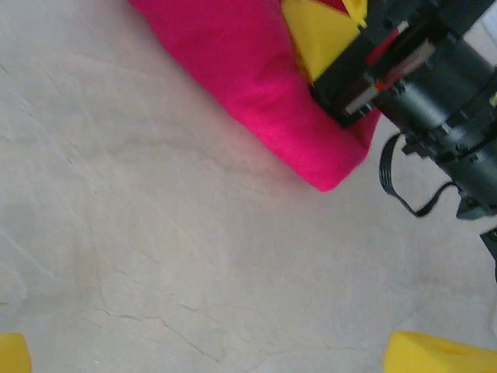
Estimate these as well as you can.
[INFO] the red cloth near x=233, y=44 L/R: right
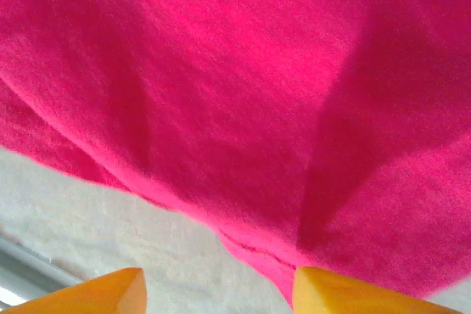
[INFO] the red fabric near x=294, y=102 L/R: right
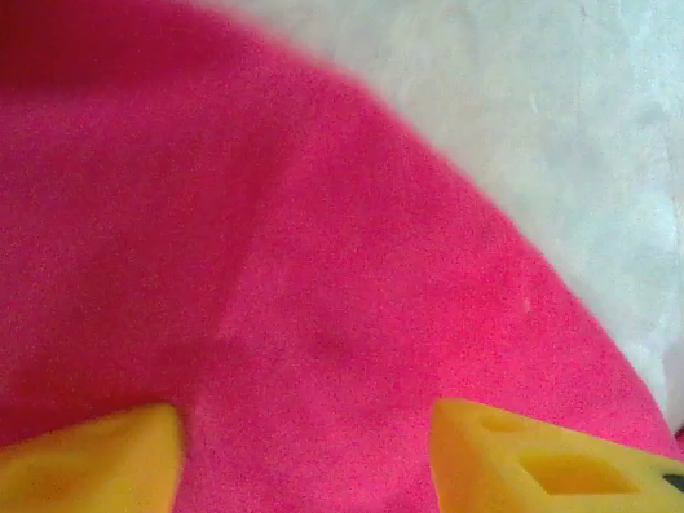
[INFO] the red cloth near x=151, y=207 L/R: left
